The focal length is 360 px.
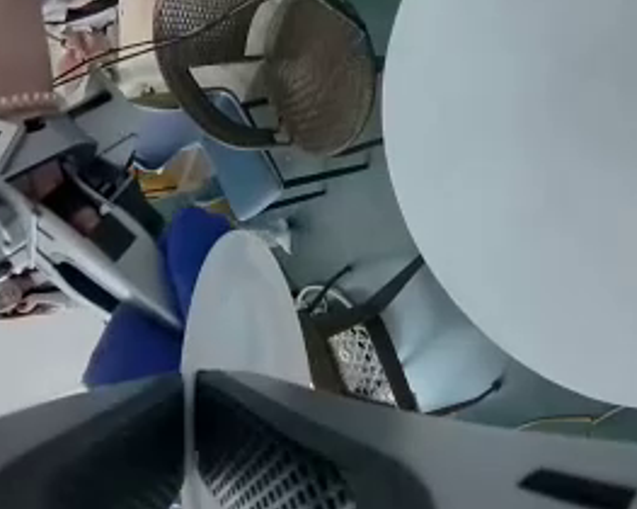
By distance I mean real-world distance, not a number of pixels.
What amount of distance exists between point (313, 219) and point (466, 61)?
5.041 ft

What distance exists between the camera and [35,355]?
9.883ft

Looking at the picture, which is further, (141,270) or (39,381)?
(39,381)

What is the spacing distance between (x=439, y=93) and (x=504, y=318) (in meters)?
0.269

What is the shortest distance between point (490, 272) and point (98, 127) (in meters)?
0.436

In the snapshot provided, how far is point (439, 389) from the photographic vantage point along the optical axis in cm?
157.4

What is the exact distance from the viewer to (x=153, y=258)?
0.586 ft

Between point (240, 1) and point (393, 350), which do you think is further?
point (393, 350)

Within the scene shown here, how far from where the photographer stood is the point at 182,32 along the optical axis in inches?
31.90

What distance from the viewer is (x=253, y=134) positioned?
1003 mm

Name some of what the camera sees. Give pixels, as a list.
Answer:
- white plate (240, 318)

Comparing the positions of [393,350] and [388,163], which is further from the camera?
[393,350]

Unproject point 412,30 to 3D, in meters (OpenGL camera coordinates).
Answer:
(0.119, 0.241, -0.378)

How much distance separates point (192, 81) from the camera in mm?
933

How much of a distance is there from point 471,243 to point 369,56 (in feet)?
1.650

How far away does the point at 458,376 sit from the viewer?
57.59 inches

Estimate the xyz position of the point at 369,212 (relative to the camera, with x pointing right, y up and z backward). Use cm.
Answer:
(21.4, 17.3, -157.7)

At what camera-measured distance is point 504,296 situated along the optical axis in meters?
0.443
